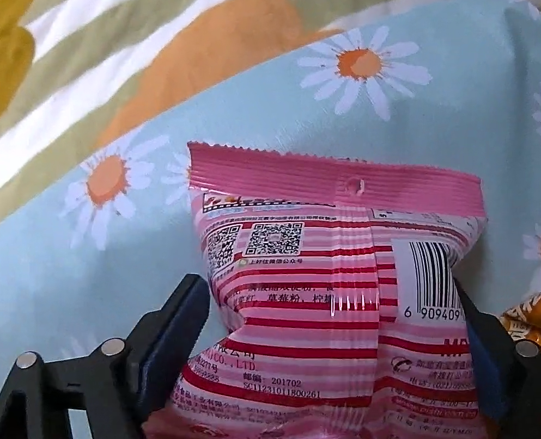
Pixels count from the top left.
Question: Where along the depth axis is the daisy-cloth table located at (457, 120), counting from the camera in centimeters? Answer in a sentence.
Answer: In camera coordinates, the daisy-cloth table located at (457, 120) has a depth of 14.5 cm.

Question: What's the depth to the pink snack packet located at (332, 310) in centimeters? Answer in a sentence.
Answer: The depth at the pink snack packet located at (332, 310) is 8.5 cm.

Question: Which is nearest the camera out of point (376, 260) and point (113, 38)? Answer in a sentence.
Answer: In this photo, of point (376, 260) and point (113, 38), the one closer to the camera is point (376, 260).

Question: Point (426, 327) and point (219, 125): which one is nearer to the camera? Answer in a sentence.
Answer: Of point (426, 327) and point (219, 125), the lower depth value goes to point (426, 327).

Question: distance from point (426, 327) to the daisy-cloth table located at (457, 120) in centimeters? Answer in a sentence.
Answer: Point (426, 327) and the daisy-cloth table located at (457, 120) are 11.4 cm apart.

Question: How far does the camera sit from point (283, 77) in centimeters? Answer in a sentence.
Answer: Measured from the camera, point (283, 77) is 15.4 cm away.

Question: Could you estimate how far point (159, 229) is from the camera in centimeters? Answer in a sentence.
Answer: Relative to the camera, point (159, 229) sits at a depth of 14.7 cm.

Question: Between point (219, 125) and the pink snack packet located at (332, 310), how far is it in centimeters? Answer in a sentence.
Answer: distance from the pink snack packet located at (332, 310) to point (219, 125) is roughly 10.2 cm

